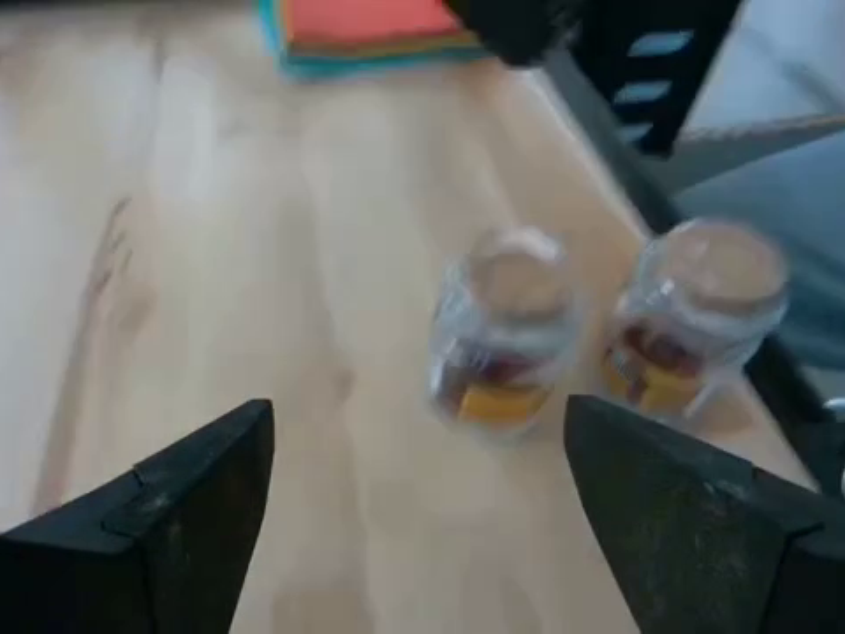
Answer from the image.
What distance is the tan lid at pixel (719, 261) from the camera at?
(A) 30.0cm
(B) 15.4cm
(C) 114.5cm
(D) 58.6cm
B
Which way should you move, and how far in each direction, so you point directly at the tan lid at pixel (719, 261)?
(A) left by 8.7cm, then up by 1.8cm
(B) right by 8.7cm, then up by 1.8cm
B
